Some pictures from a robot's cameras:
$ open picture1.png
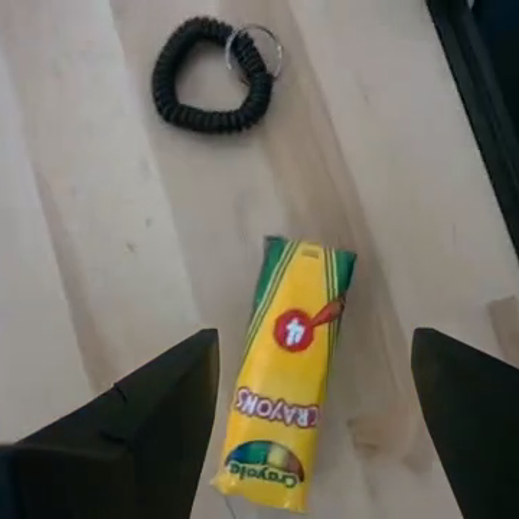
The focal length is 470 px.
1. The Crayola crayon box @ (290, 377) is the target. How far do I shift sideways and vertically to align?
5 mm to the left / 39 mm down
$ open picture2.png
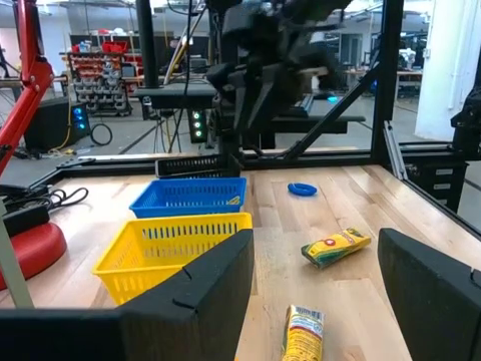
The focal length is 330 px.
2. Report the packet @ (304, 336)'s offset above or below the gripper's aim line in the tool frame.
155 mm down
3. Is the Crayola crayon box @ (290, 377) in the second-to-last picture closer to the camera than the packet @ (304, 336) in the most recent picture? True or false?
True
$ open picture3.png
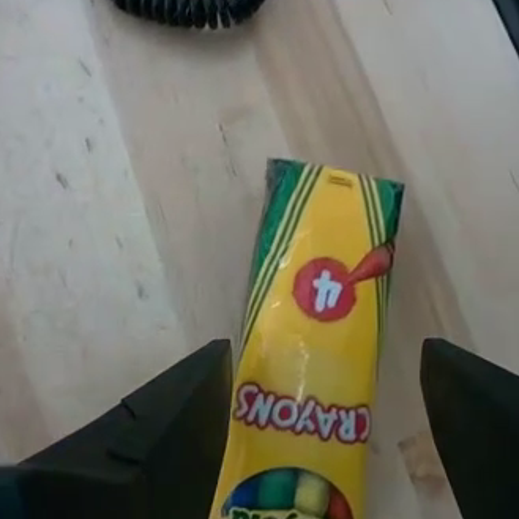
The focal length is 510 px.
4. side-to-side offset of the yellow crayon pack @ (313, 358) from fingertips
4 mm to the left
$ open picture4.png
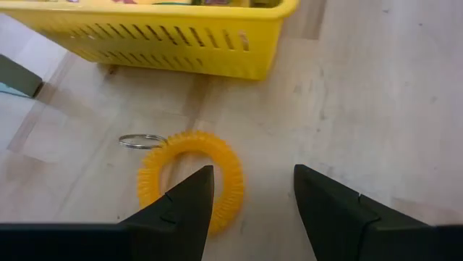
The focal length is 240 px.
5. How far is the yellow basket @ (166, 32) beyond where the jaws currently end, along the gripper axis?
9 mm
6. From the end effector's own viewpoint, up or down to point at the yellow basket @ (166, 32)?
Up
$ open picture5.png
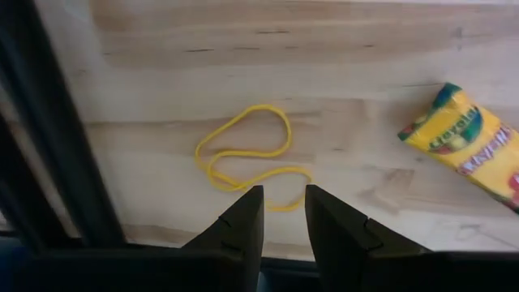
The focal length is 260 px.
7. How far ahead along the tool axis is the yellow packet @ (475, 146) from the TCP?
23 mm
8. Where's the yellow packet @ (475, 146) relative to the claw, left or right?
Right
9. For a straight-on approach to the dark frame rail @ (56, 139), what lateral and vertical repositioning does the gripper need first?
137 mm to the left / 6 mm up
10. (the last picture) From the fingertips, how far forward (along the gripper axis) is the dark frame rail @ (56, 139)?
56 mm
